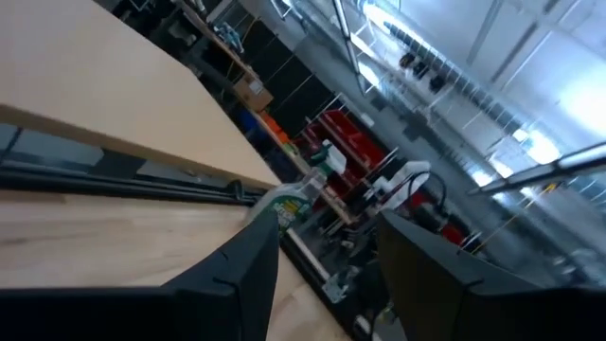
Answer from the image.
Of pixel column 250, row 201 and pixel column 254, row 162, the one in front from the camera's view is pixel column 250, row 201.
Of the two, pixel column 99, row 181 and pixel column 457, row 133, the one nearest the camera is pixel column 99, row 181.
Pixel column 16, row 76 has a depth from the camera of 15.7 in.
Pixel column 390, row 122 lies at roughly 183.9 in from the camera.
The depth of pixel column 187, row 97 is 39.9 in.
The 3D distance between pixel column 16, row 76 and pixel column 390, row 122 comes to 182.5 in.
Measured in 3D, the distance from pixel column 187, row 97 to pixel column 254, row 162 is 12.1 in.
